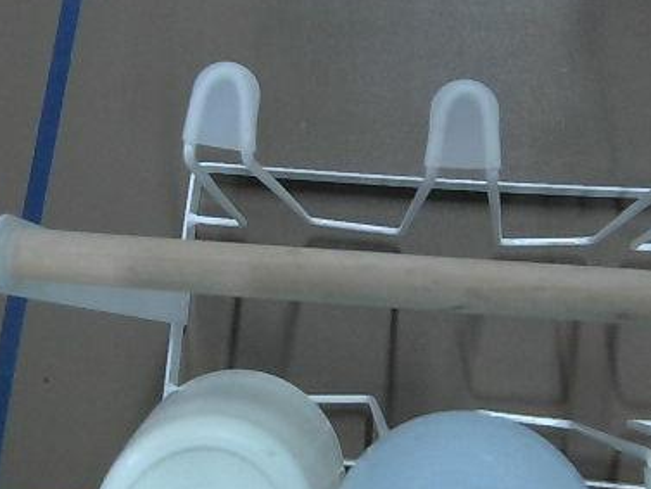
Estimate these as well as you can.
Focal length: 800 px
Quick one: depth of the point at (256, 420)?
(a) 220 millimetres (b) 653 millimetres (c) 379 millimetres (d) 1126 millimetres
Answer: (a) 220 millimetres
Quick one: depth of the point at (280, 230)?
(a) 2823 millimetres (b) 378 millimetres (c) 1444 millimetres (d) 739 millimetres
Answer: (b) 378 millimetres
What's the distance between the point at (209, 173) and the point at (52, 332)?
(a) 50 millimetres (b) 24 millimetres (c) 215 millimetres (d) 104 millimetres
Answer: (d) 104 millimetres
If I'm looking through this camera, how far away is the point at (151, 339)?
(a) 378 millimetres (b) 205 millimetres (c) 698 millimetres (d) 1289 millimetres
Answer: (a) 378 millimetres
